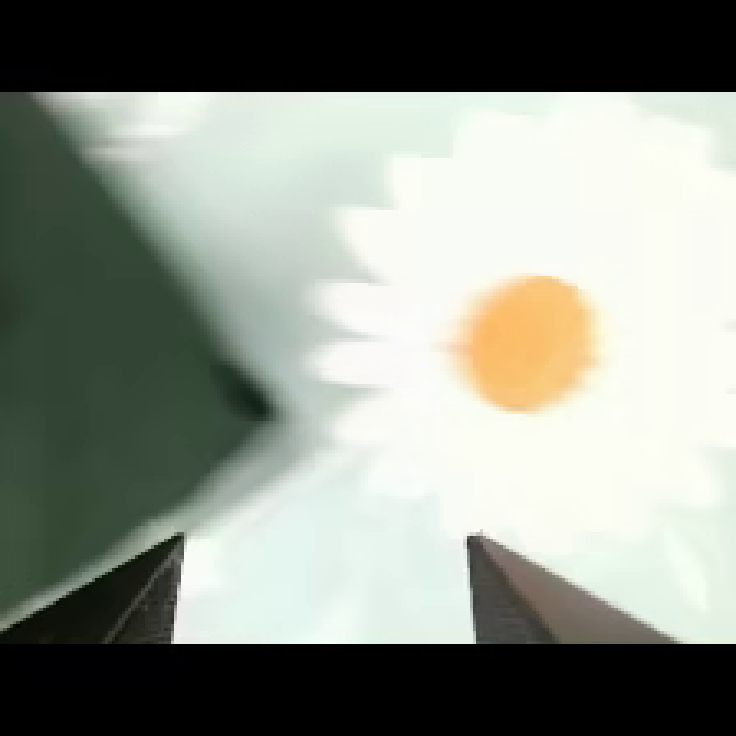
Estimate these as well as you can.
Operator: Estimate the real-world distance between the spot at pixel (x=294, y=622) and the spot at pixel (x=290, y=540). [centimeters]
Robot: Around 3.4 centimeters.
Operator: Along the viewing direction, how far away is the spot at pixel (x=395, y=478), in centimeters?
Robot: It's about 24.9 centimeters away.
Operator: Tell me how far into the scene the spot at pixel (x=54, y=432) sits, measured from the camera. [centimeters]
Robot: Around 29.1 centimeters.
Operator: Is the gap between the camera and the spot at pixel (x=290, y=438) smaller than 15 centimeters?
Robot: no
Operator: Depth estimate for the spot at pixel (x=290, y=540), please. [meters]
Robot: The camera is 0.270 meters from the spot at pixel (x=290, y=540).
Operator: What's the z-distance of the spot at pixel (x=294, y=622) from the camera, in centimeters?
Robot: Approximately 28.1 centimeters.
